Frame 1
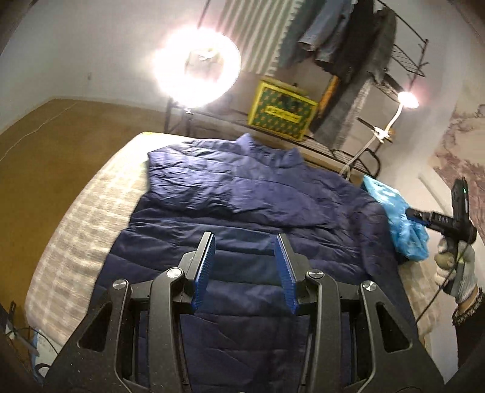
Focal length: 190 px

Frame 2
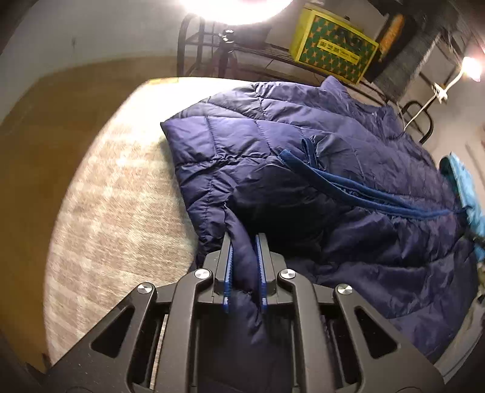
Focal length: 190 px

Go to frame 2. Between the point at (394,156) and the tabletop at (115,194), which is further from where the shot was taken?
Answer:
point at (394,156)
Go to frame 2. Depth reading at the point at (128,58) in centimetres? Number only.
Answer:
84.9
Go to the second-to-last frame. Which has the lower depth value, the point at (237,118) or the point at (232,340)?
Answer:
point at (232,340)
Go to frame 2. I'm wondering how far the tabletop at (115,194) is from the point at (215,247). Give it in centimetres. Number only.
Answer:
12.5
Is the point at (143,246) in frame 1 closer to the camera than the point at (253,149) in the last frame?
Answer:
no
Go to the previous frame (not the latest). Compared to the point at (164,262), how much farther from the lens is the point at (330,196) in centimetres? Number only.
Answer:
25.9
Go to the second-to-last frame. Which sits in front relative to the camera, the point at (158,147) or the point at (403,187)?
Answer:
point at (158,147)
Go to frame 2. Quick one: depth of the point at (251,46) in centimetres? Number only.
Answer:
58.1
